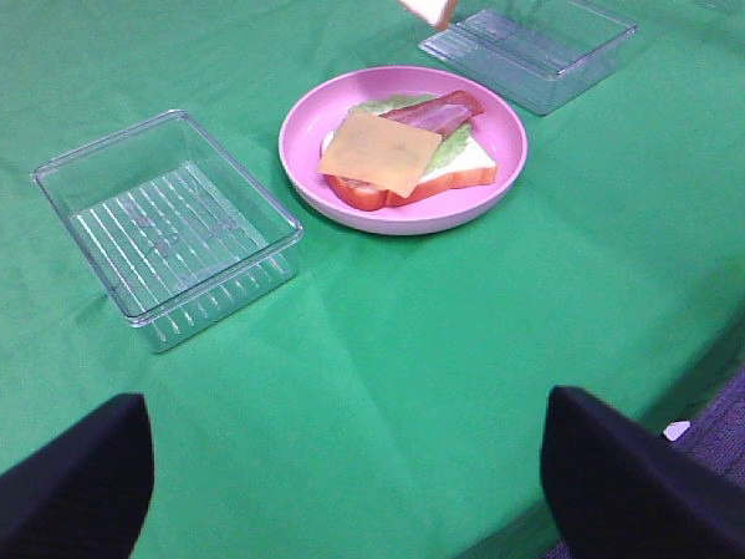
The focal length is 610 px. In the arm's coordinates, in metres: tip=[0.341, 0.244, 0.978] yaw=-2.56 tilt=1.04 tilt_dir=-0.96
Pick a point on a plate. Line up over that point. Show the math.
Plate: pixel (496, 174)
Where the gripper would land: below the image
Error right in the image ≈ 0.124 m
Error up in the image ≈ 0.334 m
Image right, in the arm's axes = (cos(yaw), sin(yaw)) = (cos(-2.56), sin(-2.56)) = (-0.836, -0.549)
Image up, in the arm's axes = (-sin(yaw), cos(yaw)) = (0.549, -0.836)
Move = error right × image right + error up × image up = 0.124 × (-0.836, -0.549) + 0.334 × (0.549, -0.836) = (0.080, -0.347) m
New position = tip + move = (0.341, 0.244) + (0.080, -0.347) = (0.421, -0.103) m
Distance to move = √(0.080² + (-0.347)²) = 0.356 m
Already lined up (within 0.02 m)? 0.356 ≥ 0.02, so no
